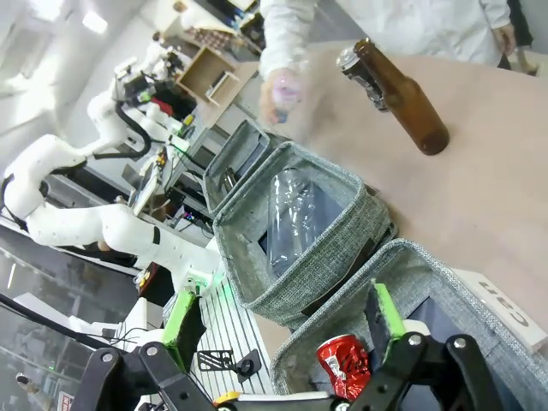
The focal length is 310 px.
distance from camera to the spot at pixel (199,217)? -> 264.9 centimetres
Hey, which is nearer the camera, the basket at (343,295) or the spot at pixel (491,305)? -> the spot at pixel (491,305)
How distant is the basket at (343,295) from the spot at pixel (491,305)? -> 15.5 centimetres
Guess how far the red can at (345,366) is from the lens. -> 29.3 centimetres
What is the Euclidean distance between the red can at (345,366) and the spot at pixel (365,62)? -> 34.1 centimetres
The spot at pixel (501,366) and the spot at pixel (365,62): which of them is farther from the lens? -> the spot at pixel (365,62)
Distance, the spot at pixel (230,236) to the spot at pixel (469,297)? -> 45.1 centimetres
